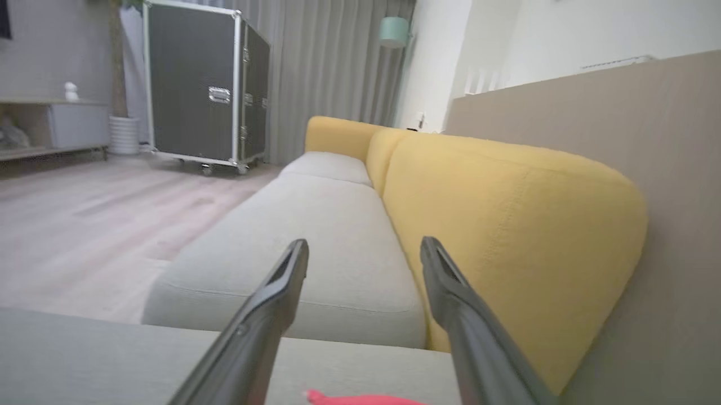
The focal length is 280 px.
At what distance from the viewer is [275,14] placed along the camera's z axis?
2.988m

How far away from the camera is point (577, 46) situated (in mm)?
1027

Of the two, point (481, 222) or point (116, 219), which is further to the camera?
point (116, 219)

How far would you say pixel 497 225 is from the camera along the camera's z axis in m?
0.460

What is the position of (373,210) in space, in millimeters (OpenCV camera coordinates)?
(49, -54, 1068)

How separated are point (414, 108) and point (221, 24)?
1643mm

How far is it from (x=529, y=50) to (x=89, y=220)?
7.672ft

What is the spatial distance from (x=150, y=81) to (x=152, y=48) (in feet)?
0.822

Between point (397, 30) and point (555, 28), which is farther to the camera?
point (397, 30)

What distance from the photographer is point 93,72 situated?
8.002 feet

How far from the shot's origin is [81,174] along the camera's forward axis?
195.6 centimetres

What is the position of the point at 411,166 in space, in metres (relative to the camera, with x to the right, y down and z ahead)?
(0.187, -0.215, 1.025)

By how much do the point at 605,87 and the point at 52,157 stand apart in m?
3.575

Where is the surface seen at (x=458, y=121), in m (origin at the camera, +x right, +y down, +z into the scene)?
(0.517, -0.548, 1.468)

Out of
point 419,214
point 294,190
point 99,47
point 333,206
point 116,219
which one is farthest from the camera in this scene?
point 99,47

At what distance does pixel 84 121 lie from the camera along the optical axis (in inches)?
82.26

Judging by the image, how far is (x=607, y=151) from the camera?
582 mm

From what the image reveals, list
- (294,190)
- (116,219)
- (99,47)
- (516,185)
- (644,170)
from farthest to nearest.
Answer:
(99,47) → (116,219) → (294,190) → (644,170) → (516,185)

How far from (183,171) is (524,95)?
2638 millimetres

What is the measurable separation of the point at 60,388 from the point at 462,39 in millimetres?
1908

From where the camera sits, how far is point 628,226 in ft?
1.445

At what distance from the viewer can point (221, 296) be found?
50.5 centimetres

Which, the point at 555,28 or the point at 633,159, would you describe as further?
the point at 555,28
